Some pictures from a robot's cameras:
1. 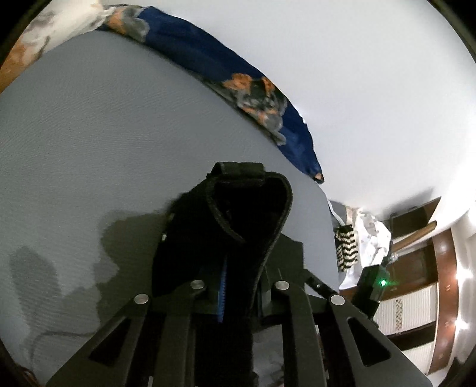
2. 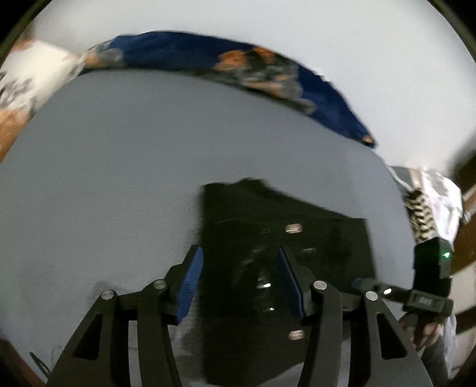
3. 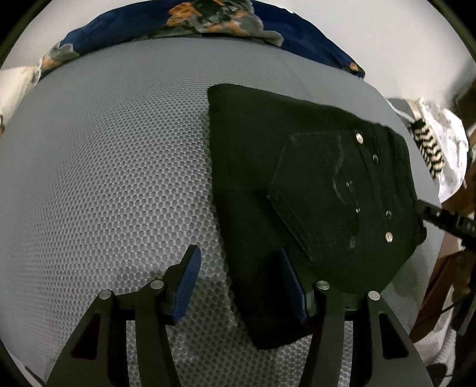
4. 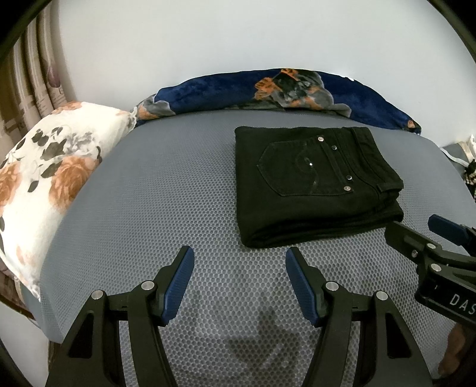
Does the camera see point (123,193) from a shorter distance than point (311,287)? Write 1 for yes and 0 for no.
0
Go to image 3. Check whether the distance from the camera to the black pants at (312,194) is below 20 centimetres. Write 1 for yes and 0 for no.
1
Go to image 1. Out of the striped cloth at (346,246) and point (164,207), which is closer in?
Point (164,207).
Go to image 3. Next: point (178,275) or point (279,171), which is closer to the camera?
Point (178,275).
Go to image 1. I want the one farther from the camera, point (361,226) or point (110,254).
Point (361,226).
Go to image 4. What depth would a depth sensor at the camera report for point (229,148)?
34.9 centimetres.
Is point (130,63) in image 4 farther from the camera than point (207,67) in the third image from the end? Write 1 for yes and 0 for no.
1
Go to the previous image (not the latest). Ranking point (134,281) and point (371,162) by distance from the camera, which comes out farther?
Point (371,162).
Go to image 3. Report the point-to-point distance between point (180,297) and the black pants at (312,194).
11.7 centimetres.
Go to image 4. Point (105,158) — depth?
39.5 centimetres.
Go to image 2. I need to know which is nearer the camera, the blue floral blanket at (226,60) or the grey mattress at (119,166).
The grey mattress.
